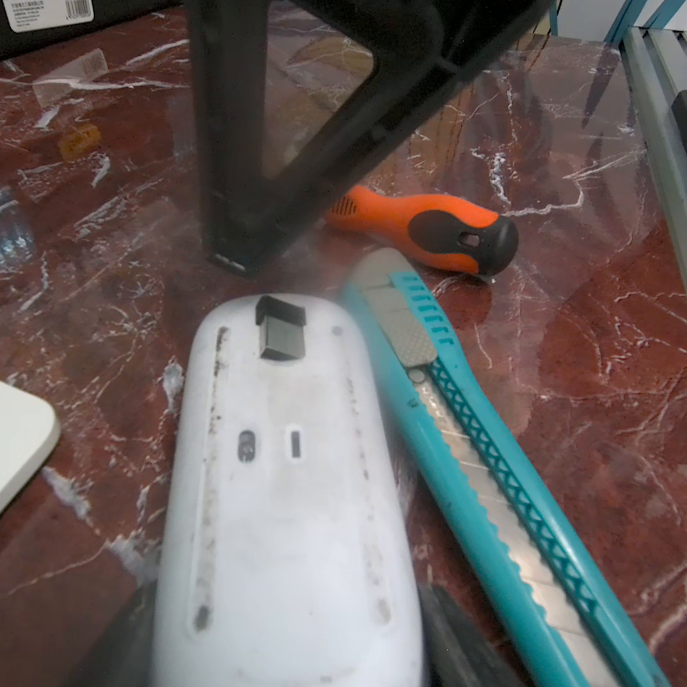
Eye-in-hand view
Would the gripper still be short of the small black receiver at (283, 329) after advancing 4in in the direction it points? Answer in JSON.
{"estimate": false}

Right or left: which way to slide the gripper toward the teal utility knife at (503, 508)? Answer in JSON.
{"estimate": "right"}

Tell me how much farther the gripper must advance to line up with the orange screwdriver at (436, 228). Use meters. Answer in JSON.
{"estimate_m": 0.113}

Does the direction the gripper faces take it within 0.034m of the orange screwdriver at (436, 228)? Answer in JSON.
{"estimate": false}

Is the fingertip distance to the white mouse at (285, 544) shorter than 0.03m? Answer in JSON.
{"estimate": true}

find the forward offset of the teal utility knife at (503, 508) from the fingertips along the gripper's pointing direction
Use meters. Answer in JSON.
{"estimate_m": 0.020}

